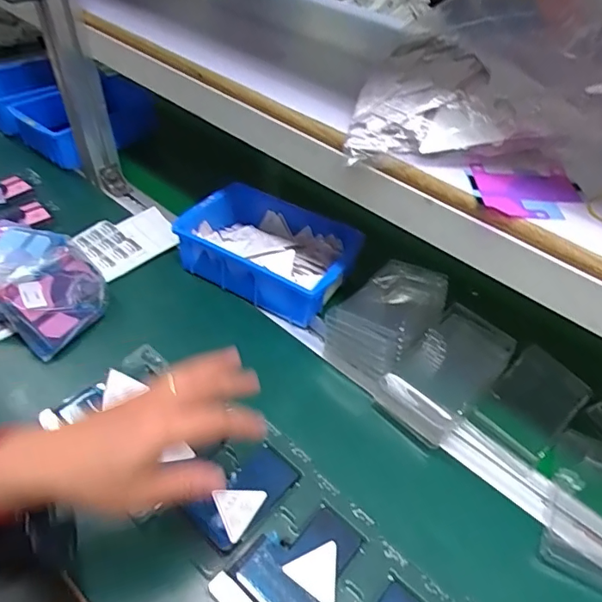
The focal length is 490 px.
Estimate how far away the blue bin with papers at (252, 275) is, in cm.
60.8
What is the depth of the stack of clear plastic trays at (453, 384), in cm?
48.9
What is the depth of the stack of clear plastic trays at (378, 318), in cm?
52.8
